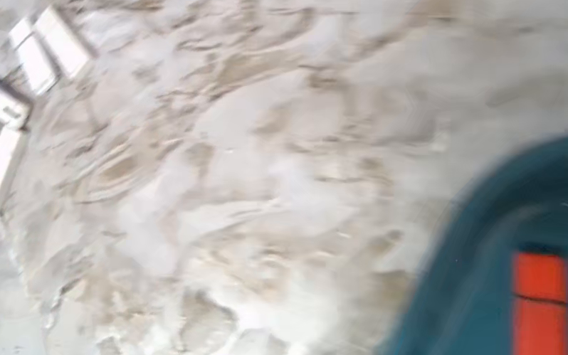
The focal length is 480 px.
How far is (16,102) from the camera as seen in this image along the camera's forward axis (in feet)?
1.006

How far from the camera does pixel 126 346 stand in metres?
0.270

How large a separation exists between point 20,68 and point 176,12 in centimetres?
12.6

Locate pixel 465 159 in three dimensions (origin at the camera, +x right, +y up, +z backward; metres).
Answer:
(0.081, 0.008, -0.221)

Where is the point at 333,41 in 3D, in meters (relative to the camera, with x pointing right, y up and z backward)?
(0.025, 0.066, -0.247)

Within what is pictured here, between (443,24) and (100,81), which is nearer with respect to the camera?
(443,24)

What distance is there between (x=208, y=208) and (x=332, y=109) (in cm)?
8.3

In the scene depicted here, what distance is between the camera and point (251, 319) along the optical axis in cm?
24.7

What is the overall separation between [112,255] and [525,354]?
0.213 metres

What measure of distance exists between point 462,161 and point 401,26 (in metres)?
0.068

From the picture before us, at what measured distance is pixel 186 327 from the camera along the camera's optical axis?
259 millimetres

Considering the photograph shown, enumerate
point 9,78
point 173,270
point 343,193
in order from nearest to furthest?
1. point 343,193
2. point 173,270
3. point 9,78

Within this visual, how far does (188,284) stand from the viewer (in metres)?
0.261

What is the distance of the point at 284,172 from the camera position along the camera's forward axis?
24.9 cm

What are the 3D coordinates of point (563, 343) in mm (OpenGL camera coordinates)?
(107, -59, -194)

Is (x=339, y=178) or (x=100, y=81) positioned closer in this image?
(x=339, y=178)

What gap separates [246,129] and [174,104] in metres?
0.050

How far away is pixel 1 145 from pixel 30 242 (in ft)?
0.214

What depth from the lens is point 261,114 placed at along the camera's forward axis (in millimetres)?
256

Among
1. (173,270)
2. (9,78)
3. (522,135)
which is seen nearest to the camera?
(522,135)

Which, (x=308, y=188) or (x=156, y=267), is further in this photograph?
(x=156, y=267)

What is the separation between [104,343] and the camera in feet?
0.903

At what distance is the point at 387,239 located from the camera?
229 mm
